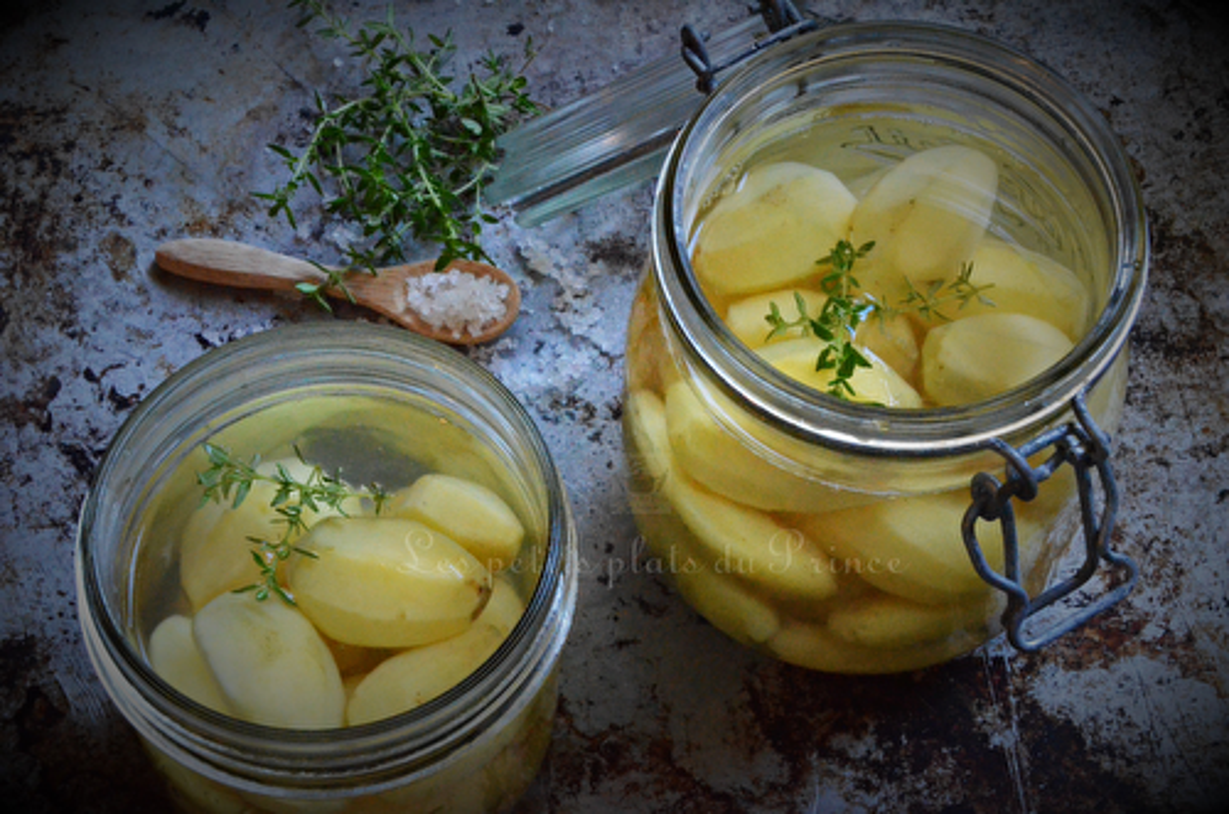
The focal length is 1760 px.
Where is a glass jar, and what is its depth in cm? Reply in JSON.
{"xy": [886, 475], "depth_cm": 37.6}
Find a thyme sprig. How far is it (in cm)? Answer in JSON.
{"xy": [861, 311], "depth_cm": 39.8}
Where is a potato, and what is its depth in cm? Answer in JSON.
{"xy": [910, 544], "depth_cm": 38.3}
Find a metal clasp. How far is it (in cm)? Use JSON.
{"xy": [1095, 525], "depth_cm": 36.6}
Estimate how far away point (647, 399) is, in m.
0.413
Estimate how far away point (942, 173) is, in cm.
40.6
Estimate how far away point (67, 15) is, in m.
0.537
